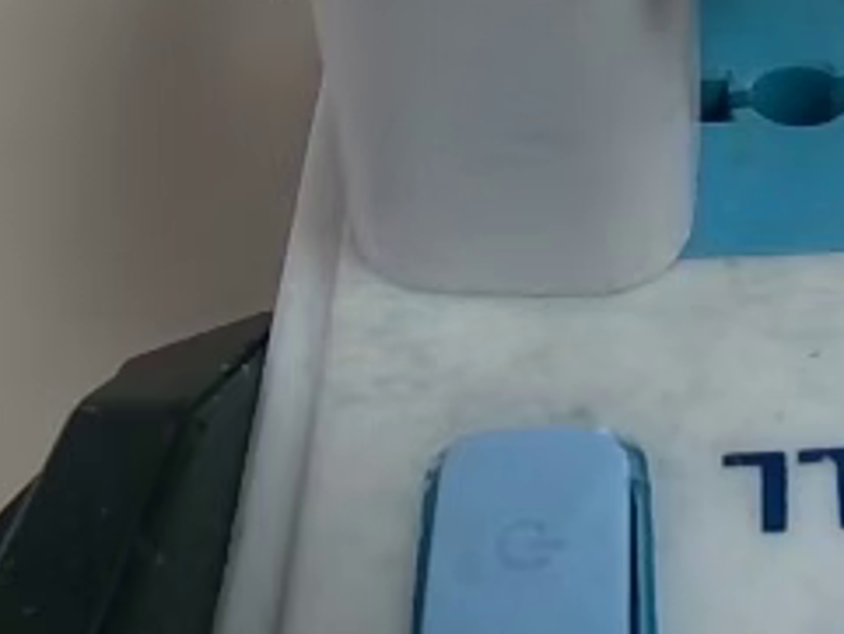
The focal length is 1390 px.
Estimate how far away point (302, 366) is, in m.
0.090
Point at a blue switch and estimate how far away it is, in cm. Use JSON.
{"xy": [534, 590], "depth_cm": 7.3}
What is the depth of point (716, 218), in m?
0.096
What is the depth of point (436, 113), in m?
0.081
